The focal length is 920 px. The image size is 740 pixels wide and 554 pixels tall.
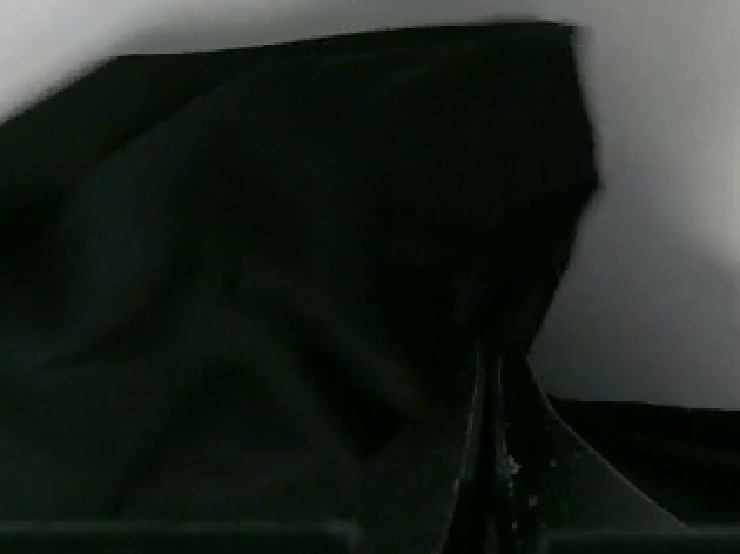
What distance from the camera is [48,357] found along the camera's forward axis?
220 millimetres

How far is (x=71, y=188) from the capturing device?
21.4cm

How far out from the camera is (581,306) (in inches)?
7.54

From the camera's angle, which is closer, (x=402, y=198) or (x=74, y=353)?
(x=402, y=198)

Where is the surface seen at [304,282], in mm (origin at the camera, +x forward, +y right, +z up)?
(195, -13, -1)

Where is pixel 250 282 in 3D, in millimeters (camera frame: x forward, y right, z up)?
(201, -25, -1)

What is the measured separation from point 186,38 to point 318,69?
0.109 ft

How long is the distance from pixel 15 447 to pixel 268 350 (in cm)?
7.2

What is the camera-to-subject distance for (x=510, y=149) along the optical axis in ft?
0.59

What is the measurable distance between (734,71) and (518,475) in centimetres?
10.9

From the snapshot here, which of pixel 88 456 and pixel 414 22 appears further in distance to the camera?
pixel 88 456

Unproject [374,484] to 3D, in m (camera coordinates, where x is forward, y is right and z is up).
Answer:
(0.091, 0.001, -0.020)

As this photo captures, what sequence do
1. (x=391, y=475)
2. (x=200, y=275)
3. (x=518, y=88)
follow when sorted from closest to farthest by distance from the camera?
1. (x=391, y=475)
2. (x=518, y=88)
3. (x=200, y=275)

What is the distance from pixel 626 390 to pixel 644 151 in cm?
5.3

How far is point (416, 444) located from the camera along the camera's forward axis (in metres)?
0.10

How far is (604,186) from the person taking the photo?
18.0cm

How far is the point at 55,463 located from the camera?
0.750 ft

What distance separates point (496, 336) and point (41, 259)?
0.347ft

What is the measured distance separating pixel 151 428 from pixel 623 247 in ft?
0.37

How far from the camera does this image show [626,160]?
6.99 inches

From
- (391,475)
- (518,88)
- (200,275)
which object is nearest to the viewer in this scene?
(391,475)

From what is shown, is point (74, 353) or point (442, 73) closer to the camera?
point (442, 73)

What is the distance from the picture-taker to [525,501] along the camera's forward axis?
0.09 metres
